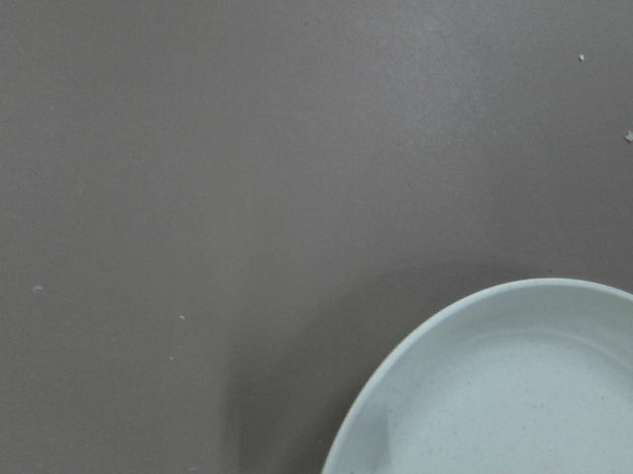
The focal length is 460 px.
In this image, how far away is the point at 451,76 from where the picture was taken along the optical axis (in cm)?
22.3

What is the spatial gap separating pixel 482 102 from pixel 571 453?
0.161 metres

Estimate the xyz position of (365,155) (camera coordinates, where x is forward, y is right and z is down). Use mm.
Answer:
(204, 21, -37)

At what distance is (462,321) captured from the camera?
6.88 inches

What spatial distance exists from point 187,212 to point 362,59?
108 mm

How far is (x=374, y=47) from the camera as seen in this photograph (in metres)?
0.218

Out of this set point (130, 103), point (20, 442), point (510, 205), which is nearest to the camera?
point (20, 442)

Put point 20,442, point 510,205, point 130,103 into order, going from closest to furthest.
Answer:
1. point 20,442
2. point 130,103
3. point 510,205

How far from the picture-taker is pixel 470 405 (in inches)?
7.27

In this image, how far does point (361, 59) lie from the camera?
21.5cm

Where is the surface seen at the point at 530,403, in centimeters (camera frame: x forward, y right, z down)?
(19.1, 8.9, 6.8)

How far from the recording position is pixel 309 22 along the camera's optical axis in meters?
0.214

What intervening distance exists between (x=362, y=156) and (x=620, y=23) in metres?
0.178

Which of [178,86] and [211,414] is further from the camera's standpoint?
[178,86]

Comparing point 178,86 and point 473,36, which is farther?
point 473,36

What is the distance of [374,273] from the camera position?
19.2cm

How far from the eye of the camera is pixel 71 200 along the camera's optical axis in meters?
0.175

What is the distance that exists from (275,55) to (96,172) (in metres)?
0.092

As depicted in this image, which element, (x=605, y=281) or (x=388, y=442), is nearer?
(x=388, y=442)

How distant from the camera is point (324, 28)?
0.215 meters

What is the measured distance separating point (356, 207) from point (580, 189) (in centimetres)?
11.4

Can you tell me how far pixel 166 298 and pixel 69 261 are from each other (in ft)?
0.124

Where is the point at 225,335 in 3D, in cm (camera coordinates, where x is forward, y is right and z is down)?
(17.5, -3.5, 3.6)
